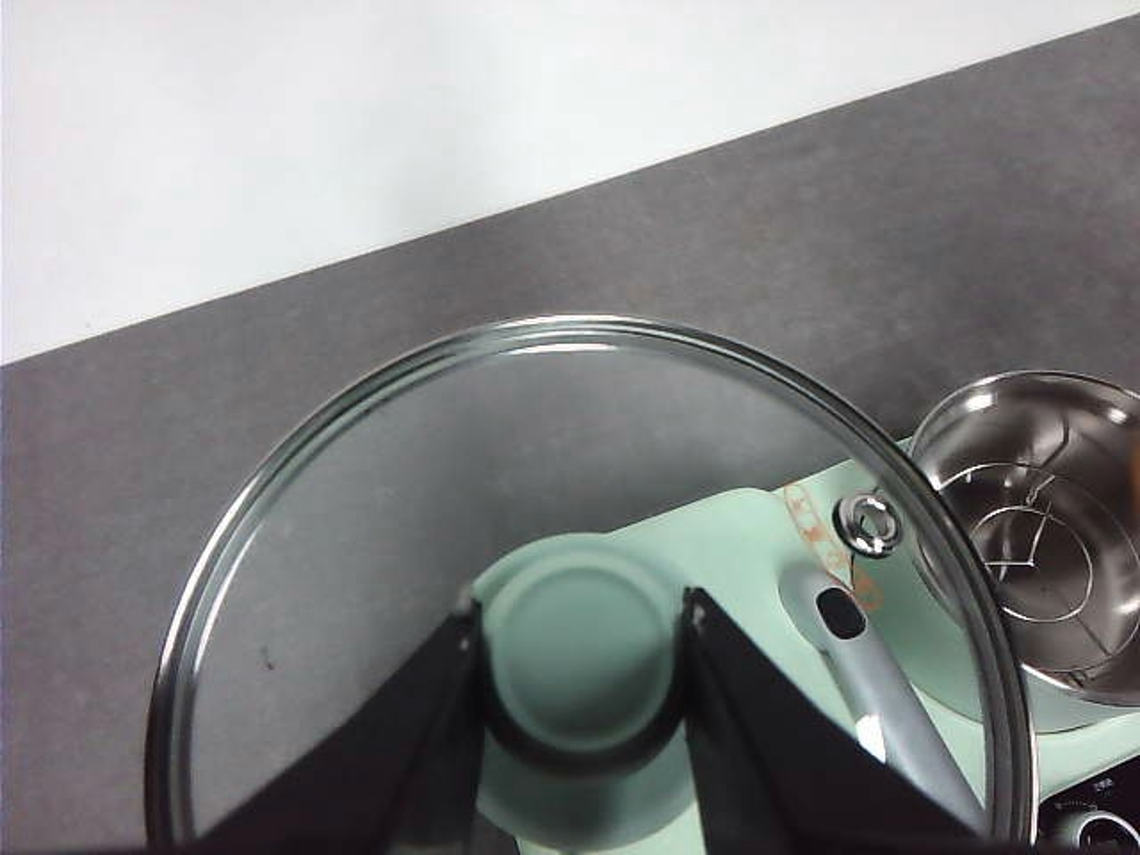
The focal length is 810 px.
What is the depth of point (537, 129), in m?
0.59
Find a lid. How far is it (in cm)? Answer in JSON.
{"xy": [576, 467], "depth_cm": 49.8}
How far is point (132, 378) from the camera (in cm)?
58.3
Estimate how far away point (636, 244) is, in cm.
62.8
